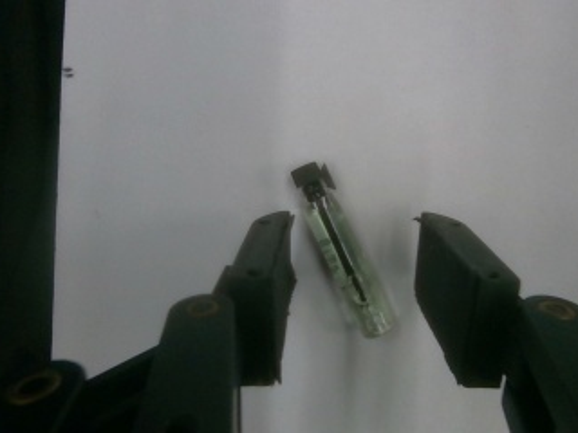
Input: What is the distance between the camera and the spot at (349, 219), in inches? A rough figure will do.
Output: 5 in.
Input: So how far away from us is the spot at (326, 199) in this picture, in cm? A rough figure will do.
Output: 11 cm.
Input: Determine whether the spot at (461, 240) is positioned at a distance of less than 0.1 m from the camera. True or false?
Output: True.
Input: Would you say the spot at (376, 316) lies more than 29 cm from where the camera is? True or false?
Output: False.
